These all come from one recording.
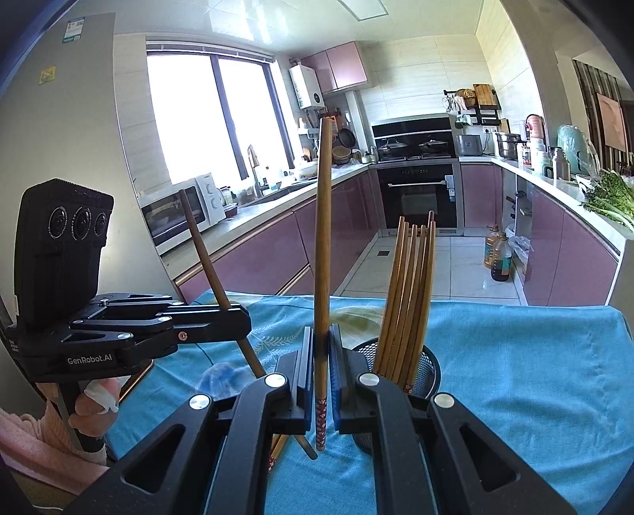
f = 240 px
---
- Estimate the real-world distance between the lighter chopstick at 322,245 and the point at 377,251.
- 2.219 meters
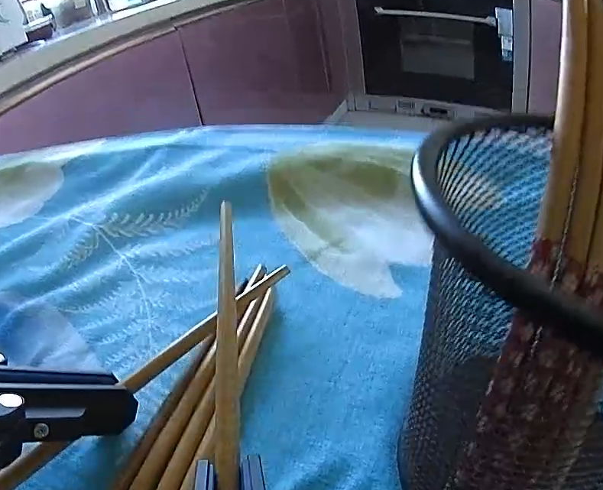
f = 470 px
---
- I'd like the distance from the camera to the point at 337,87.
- 2.291 meters
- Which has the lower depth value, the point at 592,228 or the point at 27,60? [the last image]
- The point at 592,228
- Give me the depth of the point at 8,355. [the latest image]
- 0.185 meters
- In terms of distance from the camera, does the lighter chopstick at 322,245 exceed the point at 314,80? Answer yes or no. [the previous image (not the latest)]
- No
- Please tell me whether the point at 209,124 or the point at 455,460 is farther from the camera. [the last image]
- The point at 209,124
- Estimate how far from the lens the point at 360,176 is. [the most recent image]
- 0.265 meters
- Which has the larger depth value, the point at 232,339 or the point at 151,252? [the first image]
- The point at 151,252
